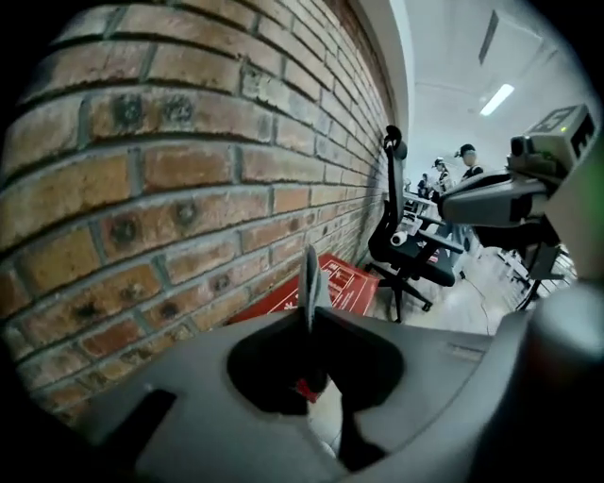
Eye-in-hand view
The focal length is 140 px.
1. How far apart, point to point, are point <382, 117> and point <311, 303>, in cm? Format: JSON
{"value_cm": 107.8}
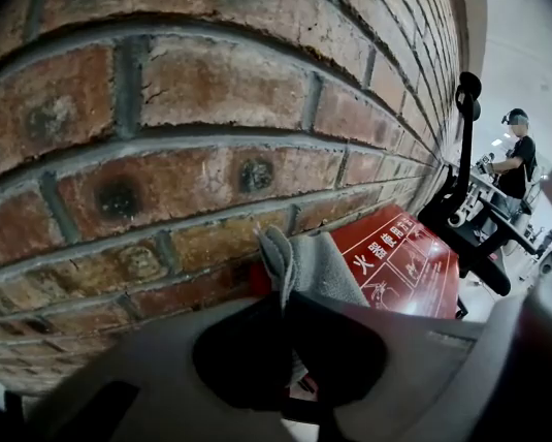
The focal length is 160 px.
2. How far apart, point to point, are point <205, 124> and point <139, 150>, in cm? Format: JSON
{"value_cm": 3.9}
